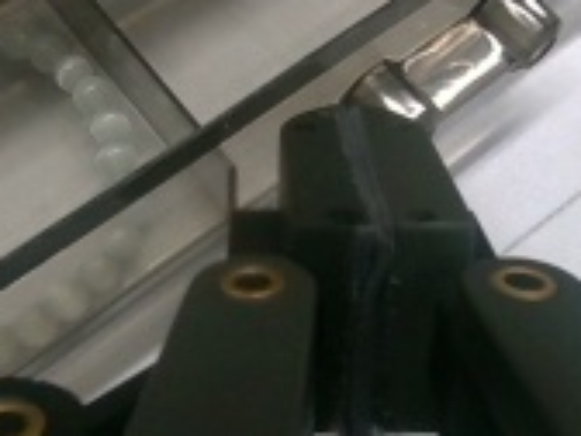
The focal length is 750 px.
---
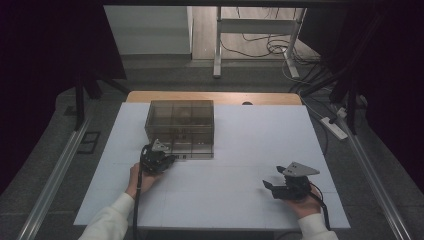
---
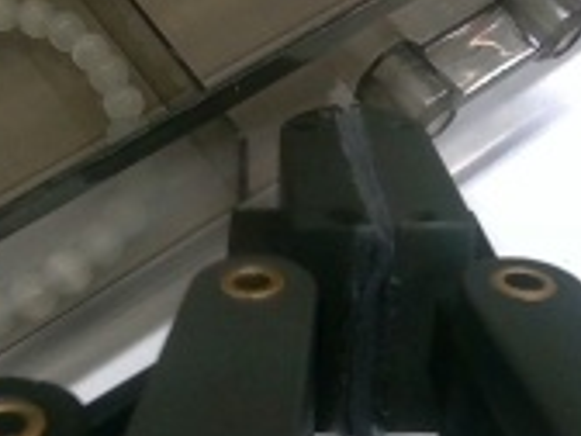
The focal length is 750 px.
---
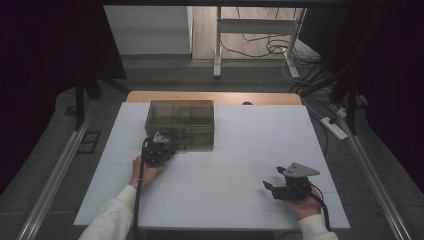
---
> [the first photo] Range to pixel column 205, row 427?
5.9 cm
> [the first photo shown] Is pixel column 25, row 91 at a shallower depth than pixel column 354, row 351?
Nope
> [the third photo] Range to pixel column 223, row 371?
6.5 cm
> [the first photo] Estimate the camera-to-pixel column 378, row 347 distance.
8.4 cm
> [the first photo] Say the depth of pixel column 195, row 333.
7.0 cm
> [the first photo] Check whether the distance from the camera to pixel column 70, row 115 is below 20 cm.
Yep
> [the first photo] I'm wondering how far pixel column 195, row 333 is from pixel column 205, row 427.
1.3 cm
